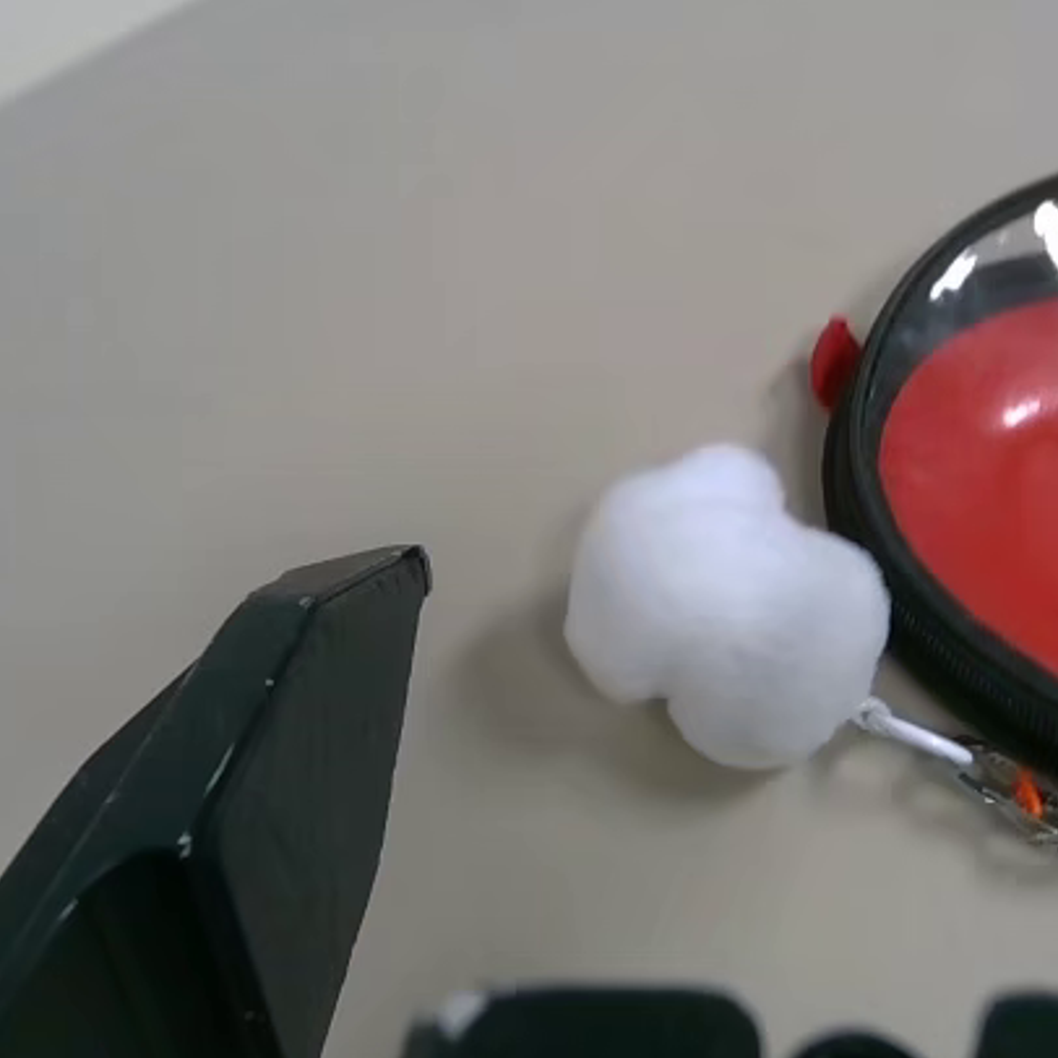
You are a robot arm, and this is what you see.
[INFO] viewer distance to the white fluffy pompom: 173 millimetres
[INFO] the white fluffy pompom grip opening: 58 millimetres
